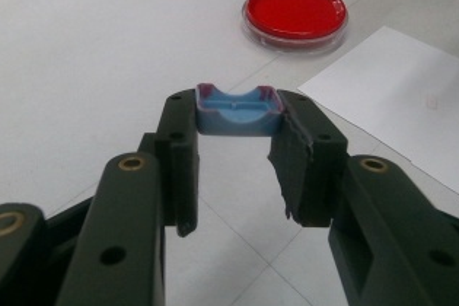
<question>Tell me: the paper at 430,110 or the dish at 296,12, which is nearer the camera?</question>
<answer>paper</answer>
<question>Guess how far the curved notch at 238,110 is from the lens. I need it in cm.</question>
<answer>8.5</answer>
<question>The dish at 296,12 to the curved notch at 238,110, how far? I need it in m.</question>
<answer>0.192</answer>
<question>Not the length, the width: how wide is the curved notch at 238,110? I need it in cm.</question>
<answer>1.1</answer>
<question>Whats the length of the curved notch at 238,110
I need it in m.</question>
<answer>0.022</answer>
